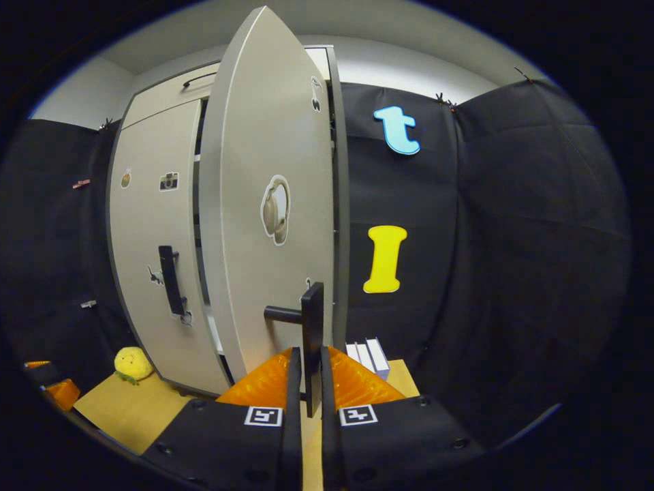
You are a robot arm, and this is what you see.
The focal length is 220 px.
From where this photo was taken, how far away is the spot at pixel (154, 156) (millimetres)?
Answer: 292
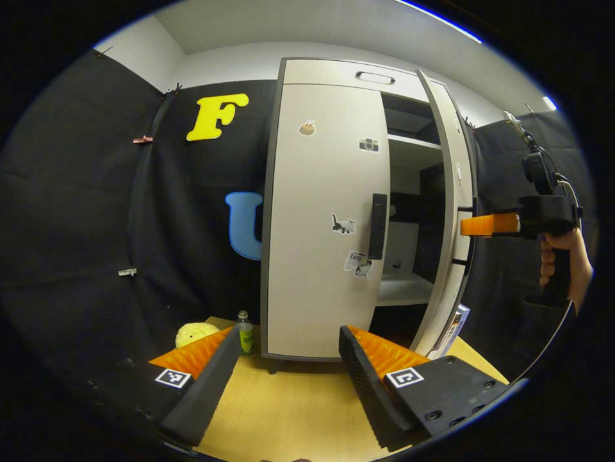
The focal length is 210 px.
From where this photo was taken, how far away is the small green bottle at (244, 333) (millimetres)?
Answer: 574
